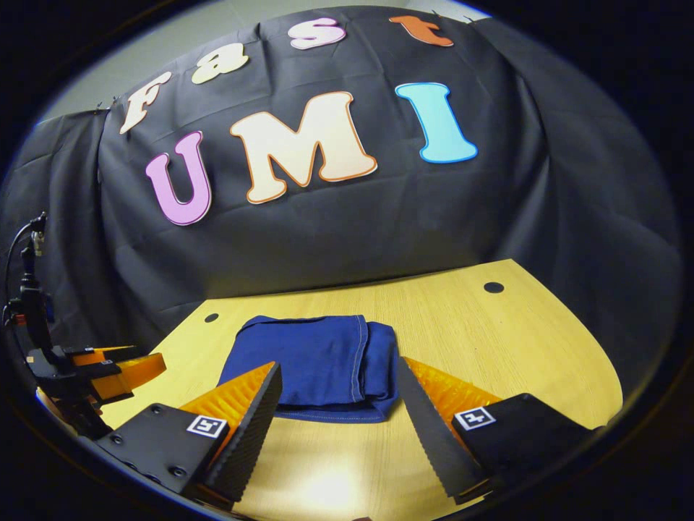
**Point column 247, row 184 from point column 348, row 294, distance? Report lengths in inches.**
18.5 inches.

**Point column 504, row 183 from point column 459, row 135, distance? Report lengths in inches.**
8.3 inches.

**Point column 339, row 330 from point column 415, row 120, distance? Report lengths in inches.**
24.3 inches.

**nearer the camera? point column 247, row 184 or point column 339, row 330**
Point column 339, row 330.

